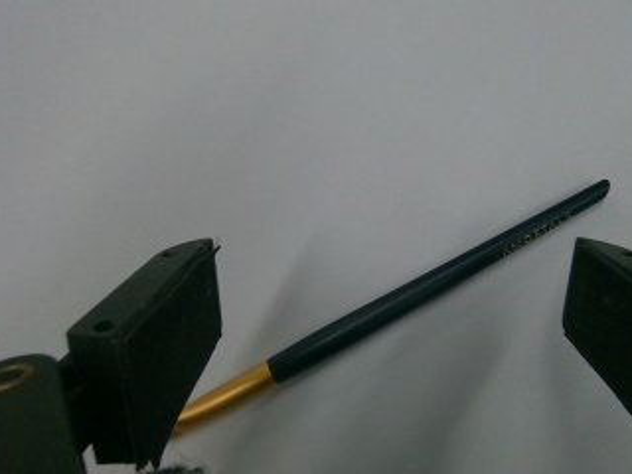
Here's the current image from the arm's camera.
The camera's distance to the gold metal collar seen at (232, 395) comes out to 12.1 centimeters.
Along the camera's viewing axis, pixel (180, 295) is 8.0 centimeters out.
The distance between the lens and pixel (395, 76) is 14.5 centimeters.
